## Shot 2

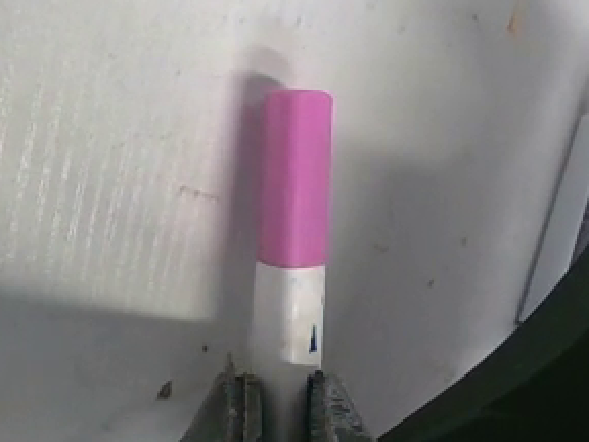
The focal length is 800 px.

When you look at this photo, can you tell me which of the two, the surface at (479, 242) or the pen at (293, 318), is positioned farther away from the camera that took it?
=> surface at (479, 242)
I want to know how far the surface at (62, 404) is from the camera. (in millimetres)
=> 127
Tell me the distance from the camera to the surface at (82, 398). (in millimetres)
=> 130
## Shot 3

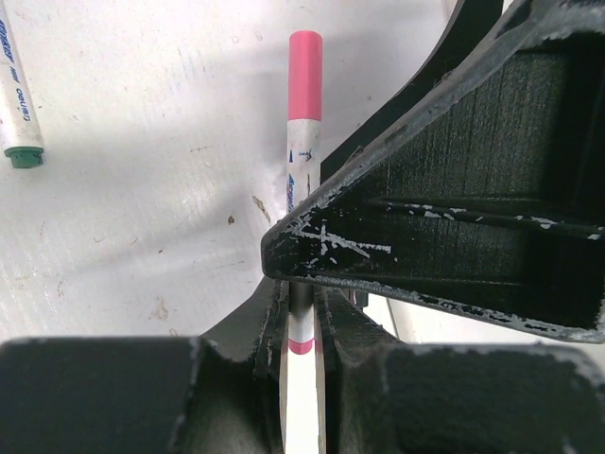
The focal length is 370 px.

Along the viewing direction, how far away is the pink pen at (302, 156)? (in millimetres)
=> 134
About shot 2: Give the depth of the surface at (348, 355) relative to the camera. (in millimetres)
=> 184
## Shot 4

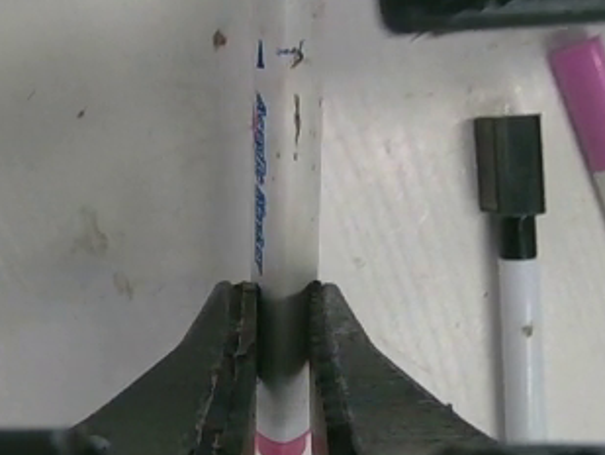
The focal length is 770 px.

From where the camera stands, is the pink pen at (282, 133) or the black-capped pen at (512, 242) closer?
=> pink pen
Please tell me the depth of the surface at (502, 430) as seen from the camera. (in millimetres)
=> 191
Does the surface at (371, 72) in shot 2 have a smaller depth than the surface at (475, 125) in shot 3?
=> no
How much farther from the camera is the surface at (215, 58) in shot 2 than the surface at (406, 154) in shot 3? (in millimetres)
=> 52
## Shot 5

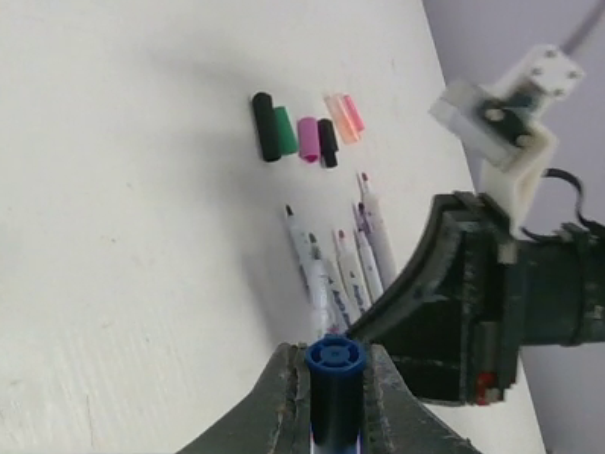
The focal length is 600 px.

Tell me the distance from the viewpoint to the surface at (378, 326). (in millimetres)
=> 304
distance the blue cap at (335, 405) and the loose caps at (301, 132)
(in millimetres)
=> 315
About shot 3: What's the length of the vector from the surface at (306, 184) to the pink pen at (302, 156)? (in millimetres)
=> 10
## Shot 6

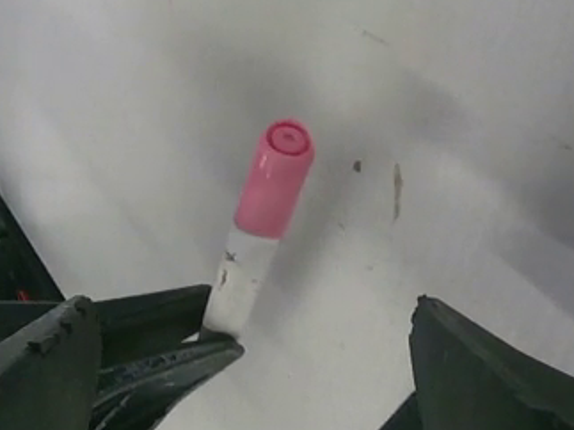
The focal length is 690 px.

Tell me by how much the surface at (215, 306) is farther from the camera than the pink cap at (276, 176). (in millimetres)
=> 50
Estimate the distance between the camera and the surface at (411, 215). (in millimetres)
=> 185
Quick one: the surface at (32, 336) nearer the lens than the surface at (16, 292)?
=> yes
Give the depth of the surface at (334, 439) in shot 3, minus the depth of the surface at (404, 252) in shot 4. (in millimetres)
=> -113
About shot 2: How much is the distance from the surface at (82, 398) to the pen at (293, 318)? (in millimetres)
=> 38
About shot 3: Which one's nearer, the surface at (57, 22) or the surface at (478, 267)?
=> surface at (478, 267)
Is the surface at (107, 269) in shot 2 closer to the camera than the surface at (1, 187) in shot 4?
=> yes
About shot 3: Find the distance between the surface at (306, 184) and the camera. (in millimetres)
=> 136
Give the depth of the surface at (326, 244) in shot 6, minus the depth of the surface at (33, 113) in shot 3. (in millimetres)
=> 72
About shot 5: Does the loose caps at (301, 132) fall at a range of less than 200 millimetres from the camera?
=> no
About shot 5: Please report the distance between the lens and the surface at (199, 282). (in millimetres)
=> 300
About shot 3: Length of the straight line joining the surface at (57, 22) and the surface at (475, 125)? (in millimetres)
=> 168
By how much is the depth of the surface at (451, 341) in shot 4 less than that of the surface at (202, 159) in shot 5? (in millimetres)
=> 143
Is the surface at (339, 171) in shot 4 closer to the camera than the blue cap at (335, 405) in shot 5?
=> no
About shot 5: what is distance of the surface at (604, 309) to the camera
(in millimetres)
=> 283
